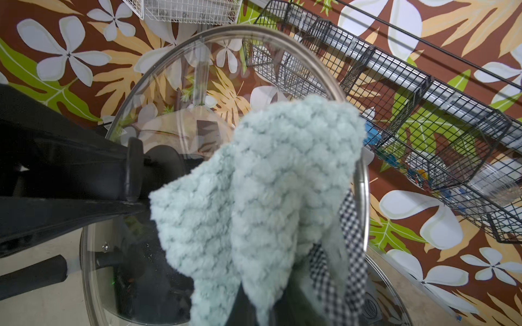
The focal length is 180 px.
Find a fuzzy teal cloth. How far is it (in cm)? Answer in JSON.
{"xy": [270, 179], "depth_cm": 6.8}
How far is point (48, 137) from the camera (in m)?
0.101
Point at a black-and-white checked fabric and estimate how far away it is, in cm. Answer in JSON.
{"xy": [341, 308], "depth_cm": 6.7}
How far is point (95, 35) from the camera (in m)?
0.427
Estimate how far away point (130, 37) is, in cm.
48.4
